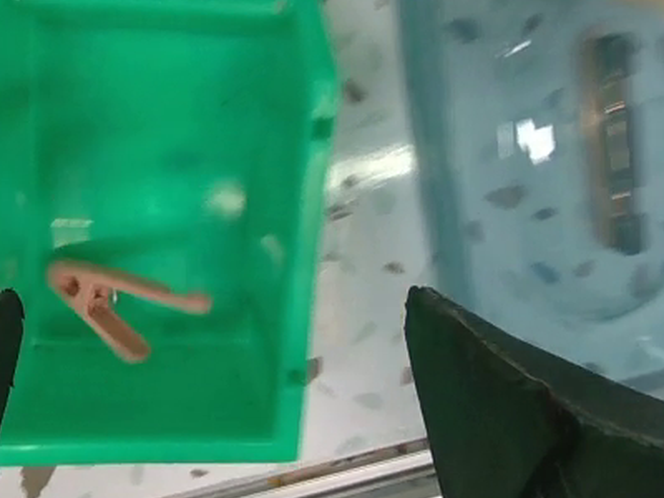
Q: If the camera had to face away from the green tray at (143, 105), which way would it rotate, left or right?
A: right
Q: Should a person facing the camera turn right to look at the green tray at (143, 105)?
A: yes
